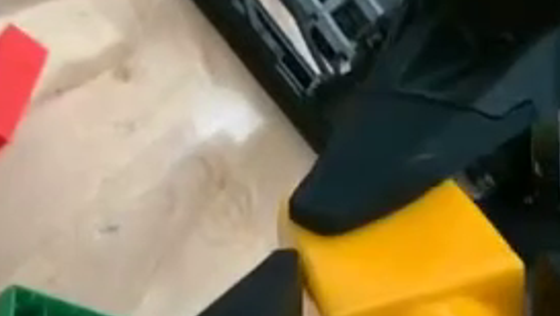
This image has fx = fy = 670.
the depth at pixel (372, 282)? Tell me briefly.
Roughly 10.3 centimetres.
Quick one: depth of pixel (499, 210)? Tell me briefly.
I'd say 17.1 centimetres.
Give me the range from the camera to pixel (304, 280). Tell me briefly.
Roughly 10.8 centimetres from the viewpoint.
Which lies at the greater depth: pixel (62, 91) or pixel (185, 56)? Tell me briefly.
Pixel (185, 56) is more distant.
Which of pixel (156, 251) or pixel (11, 308) is the shorter distance from the camera? Tell me briefly.
I'd say pixel (11, 308).
